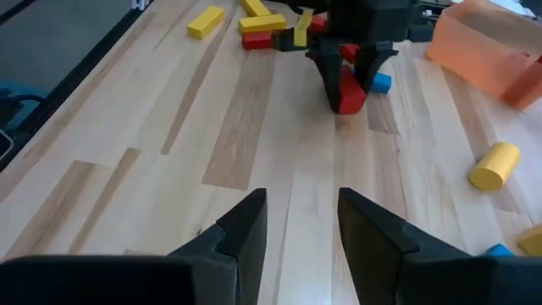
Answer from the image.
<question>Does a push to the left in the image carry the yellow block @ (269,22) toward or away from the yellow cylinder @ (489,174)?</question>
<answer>away from</answer>
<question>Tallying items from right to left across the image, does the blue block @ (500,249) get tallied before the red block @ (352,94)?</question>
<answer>yes</answer>
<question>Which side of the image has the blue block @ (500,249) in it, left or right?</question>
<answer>right</answer>
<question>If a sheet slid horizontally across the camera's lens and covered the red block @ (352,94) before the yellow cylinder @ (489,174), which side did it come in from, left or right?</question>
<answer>left</answer>
